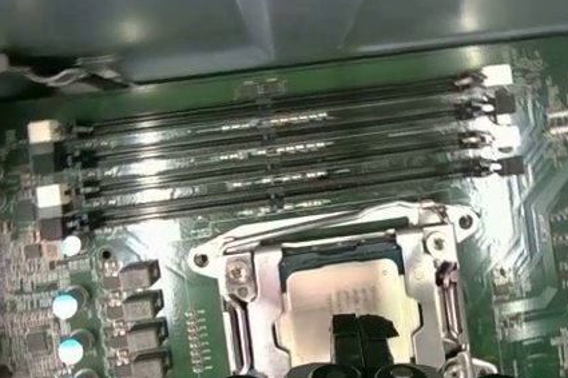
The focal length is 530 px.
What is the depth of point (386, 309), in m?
0.180
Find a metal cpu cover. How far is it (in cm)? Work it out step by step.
Pixel: (380, 259)
Edge pixels: (221, 298), (462, 296)
Apparent size = √((462 − 221)² + (298 − 296)²) = 241 px
Actual size ≈ 8.3 cm
Distance from the camera = focal length × actual size ÷ apparent size = 530 × 8.3 ÷ 241 = 18.3 cm
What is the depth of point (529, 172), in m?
0.193
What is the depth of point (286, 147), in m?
0.186
